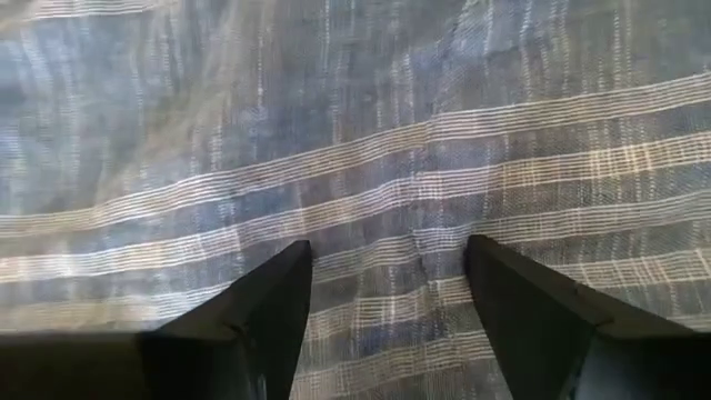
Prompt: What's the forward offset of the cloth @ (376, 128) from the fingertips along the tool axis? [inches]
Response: The cloth @ (376, 128): 0.5in.

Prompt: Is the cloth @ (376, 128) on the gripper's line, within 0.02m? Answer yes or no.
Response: No

